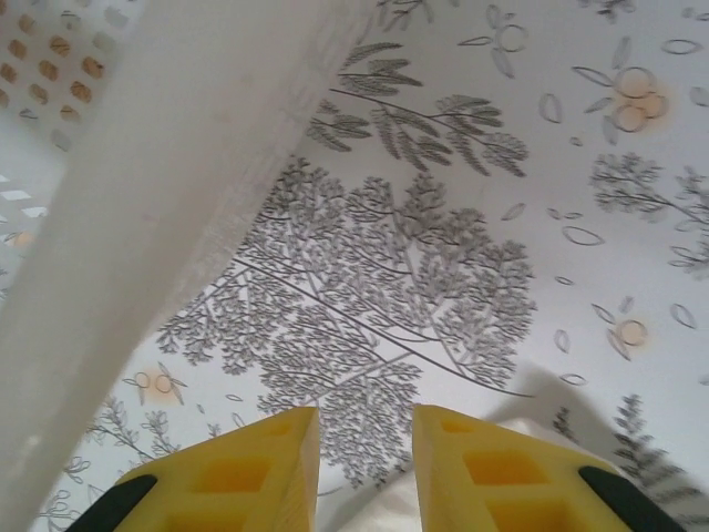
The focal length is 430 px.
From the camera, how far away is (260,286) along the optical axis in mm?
149

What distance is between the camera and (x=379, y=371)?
143 mm

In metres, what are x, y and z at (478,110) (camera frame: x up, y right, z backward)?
(0.048, 0.036, -0.131)

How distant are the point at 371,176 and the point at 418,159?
16mm

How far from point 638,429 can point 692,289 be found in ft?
0.145

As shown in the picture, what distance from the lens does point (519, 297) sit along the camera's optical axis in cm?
13.2

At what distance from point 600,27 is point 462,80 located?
41 mm

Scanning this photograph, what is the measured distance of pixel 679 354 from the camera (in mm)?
124

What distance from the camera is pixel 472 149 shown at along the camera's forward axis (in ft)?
0.433

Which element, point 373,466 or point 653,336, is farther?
point 373,466

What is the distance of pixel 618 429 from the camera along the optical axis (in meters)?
0.129

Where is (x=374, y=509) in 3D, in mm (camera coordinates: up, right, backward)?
(-83, 6, -147)

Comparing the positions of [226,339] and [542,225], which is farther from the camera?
[226,339]

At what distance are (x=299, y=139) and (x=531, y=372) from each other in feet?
0.345

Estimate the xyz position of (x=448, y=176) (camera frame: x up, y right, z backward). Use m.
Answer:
(0.028, 0.028, -0.134)

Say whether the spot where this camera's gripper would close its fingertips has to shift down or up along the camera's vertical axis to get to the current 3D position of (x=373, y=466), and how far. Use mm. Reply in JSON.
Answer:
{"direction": "down", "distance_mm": 33}

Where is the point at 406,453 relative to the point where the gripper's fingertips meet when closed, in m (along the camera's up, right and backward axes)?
(-0.028, 0.014, -0.049)

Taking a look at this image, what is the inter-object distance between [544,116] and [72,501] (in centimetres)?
22.5

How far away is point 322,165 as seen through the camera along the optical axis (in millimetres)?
142

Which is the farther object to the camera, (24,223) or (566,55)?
(24,223)

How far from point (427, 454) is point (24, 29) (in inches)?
7.77

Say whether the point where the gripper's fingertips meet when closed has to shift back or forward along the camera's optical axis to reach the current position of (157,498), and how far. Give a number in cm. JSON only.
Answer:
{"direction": "back", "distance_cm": 3.6}

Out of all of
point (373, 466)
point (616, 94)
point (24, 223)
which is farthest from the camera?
point (24, 223)

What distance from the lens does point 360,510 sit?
14.8 cm

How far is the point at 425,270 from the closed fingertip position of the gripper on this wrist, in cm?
5.8

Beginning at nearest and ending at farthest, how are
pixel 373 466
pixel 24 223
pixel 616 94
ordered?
pixel 616 94, pixel 373 466, pixel 24 223

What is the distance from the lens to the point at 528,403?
5.27 inches
